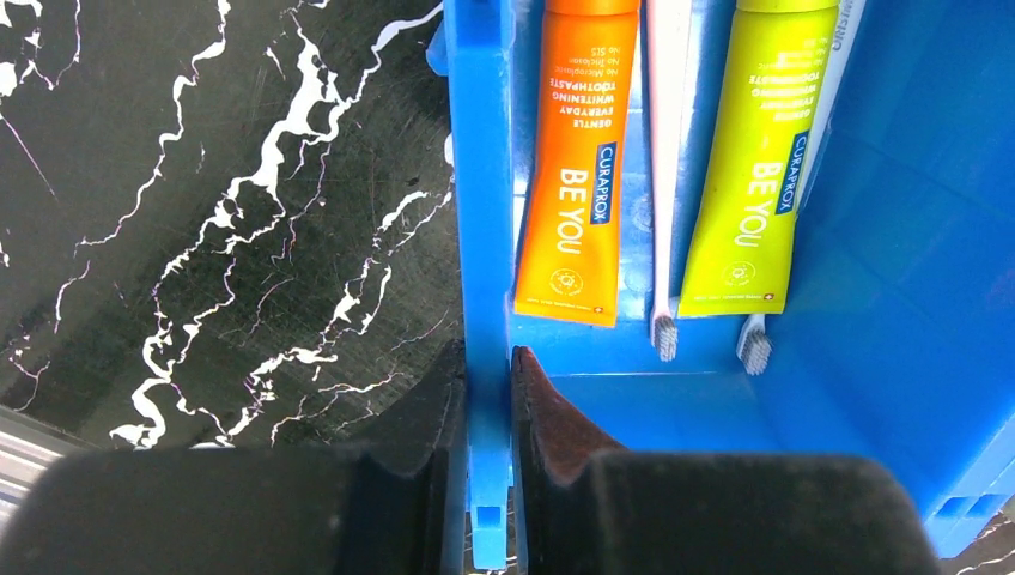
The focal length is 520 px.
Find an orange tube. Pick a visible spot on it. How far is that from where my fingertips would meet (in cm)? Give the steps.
Where the fingertips would meet: at (489, 354), depth ≈ 14.9 cm
Orange tube: at (569, 266), depth ≈ 21.4 cm
Ahead = object depth - fingertip depth = 21.4 - 14.9 = 6.5 cm
Right of the fingertips ≈ 3.2 cm
Down from the fingertips ≈ -2.8 cm
Distance = √(ahead² + right² + down²) = √(6.5² + 3.2² + (-2.8)²) = 7.8 cm
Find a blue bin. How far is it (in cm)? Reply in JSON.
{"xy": [886, 383], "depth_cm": 17.5}
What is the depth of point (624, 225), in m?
0.22
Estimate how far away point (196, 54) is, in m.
0.18
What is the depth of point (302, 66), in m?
0.19
